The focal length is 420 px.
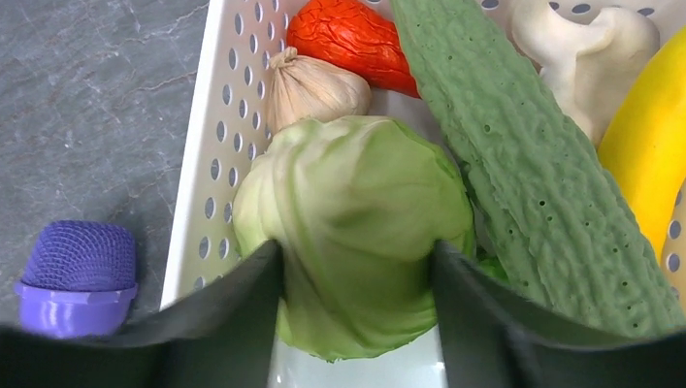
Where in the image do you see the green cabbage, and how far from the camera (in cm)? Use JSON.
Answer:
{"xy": [355, 200], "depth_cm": 12.8}

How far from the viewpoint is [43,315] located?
18.8 centimetres

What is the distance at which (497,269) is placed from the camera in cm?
17.6

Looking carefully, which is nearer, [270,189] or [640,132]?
[270,189]

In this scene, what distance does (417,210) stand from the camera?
13.3 centimetres

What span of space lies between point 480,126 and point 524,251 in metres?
0.05

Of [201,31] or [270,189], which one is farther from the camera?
[201,31]

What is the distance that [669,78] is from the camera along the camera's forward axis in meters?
0.16

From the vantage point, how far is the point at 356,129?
14.0 cm

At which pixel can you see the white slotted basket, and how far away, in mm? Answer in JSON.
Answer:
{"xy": [219, 132], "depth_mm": 163}

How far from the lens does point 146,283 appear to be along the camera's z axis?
0.757 ft

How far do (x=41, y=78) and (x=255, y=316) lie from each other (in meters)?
0.24

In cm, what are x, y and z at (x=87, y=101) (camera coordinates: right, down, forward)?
(-14.9, -5.4, 25.2)

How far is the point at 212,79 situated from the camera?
6.05 inches

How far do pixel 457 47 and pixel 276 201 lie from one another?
93mm

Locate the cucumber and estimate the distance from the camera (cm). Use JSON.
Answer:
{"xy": [525, 161], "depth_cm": 14.5}

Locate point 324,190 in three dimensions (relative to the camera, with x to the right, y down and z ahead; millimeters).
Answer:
(-5, -1, 128)

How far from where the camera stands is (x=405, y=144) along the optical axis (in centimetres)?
13.9

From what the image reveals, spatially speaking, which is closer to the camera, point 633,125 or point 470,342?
point 470,342

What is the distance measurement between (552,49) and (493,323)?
0.15 meters
